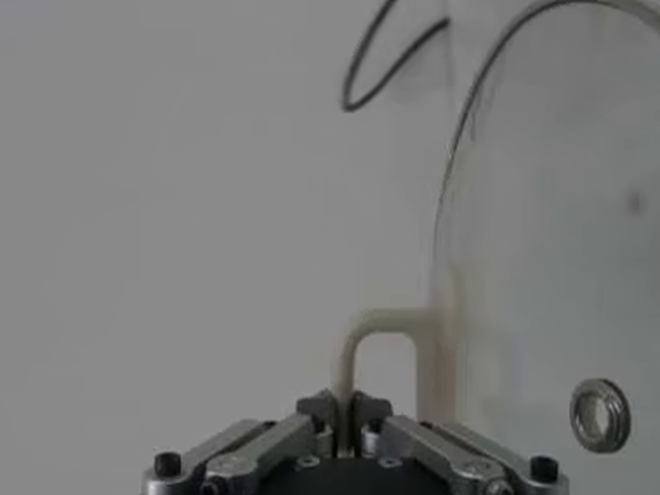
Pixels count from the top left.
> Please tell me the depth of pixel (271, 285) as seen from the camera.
55.2 cm.
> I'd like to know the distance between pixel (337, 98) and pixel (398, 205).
12.2 cm.
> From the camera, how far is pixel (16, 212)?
53.9 cm.
